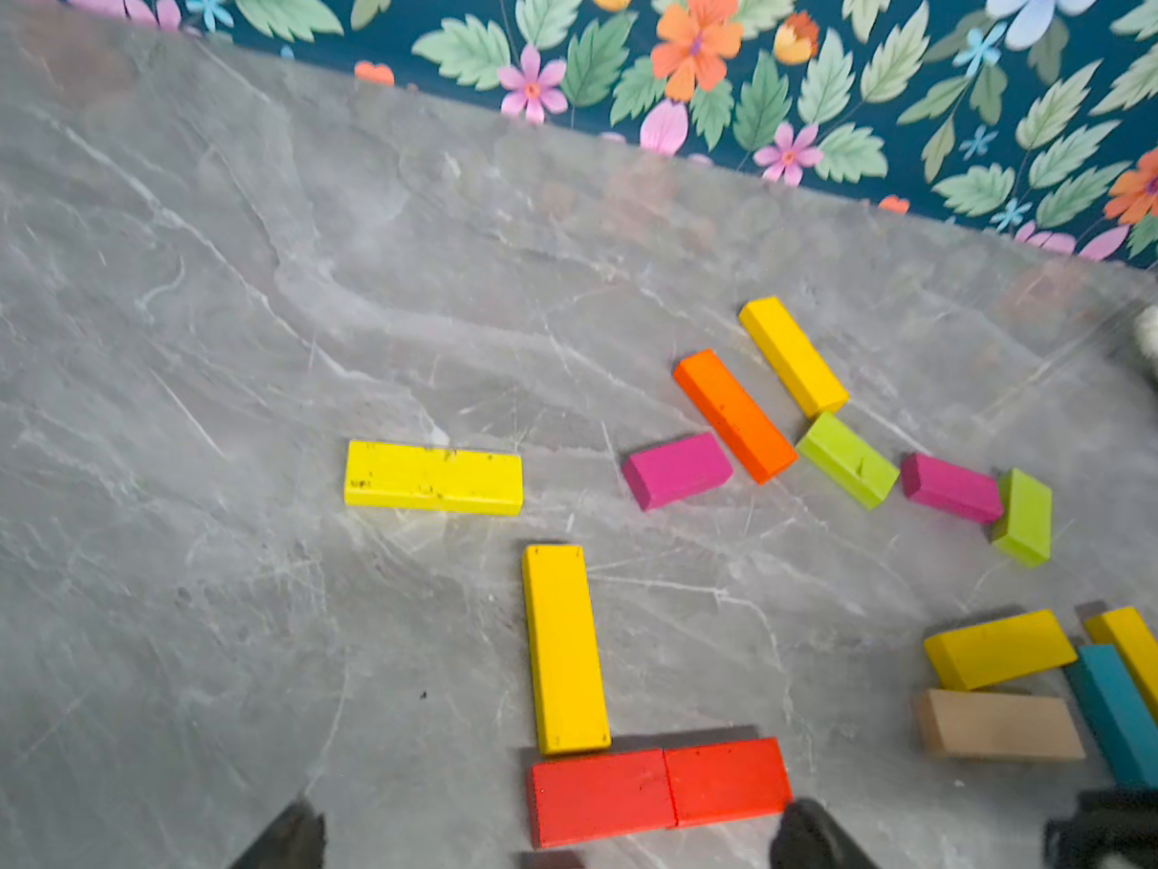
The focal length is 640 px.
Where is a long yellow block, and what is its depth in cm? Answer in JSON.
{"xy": [393, 475], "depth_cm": 32.1}
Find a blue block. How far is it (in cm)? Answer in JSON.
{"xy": [1106, 694], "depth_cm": 36.4}
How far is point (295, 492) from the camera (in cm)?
31.8
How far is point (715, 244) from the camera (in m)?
0.514
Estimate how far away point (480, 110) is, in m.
0.527
